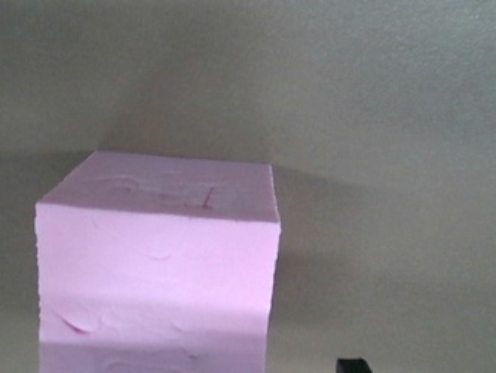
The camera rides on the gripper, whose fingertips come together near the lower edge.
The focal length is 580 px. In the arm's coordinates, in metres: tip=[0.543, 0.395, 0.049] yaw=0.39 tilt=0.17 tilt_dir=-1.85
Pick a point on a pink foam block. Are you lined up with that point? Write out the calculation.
Pink foam block: at (158, 247)
Going straight down, the gripper lands at: (167, 370)
Gap right in the image ≈ -0.001 m
Gap up in the image ≈ 0.040 m
Image right, in the arm's axes = (cos(yaw), sin(yaw)) = (cos(0.39), sin(0.39)) = (0.925, 0.380)
Image up, in the arm's axes = (-sin(yaw), cos(yaw)) = (-0.380, 0.925)
Move = gap right * image right + gap up * image up = -0.001 * (0.925, 0.380) + 0.040 * (-0.380, 0.925) = (-0.016, 0.037) m
New position = tip + move = (0.543, 0.395) + (-0.016, 0.037) = (0.527, 0.432) m
Distance to move = sqrt((-0.016)^2 + 0.037^2) = 0.040 m
Lined up (within 0.02 m)? 0.040 >= 0.02, so no
